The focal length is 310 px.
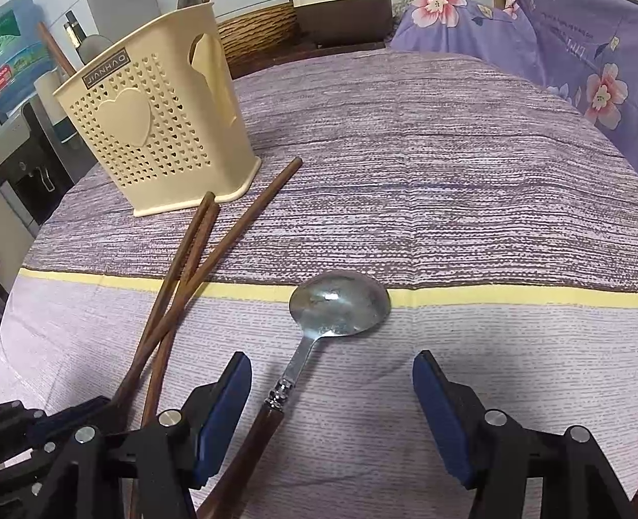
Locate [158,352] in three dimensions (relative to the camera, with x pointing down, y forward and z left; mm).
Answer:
(52, 157, 93)

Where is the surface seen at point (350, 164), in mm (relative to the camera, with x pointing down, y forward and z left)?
(-75, 238, -24)

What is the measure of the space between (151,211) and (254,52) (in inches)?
26.52

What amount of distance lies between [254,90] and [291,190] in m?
0.33

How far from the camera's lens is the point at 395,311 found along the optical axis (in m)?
0.15

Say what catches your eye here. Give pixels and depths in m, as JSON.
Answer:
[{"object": "table", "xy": [483, 192], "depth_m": 0.185}, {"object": "wood-handled steel spoon", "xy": [331, 314], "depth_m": 0.140}]

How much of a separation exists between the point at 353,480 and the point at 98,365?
0.576ft

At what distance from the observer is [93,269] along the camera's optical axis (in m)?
0.24

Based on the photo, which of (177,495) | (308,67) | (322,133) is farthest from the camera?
(308,67)

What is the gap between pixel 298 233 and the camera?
0.649ft

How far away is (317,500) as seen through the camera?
0.313 ft

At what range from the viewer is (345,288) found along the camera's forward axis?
0.15 metres

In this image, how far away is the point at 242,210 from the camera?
229 millimetres

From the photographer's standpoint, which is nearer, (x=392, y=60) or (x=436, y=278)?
(x=436, y=278)

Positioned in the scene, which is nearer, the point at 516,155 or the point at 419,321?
the point at 419,321

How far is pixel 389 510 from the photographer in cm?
8.7

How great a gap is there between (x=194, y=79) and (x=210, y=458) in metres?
0.20

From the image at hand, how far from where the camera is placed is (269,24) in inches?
25.45
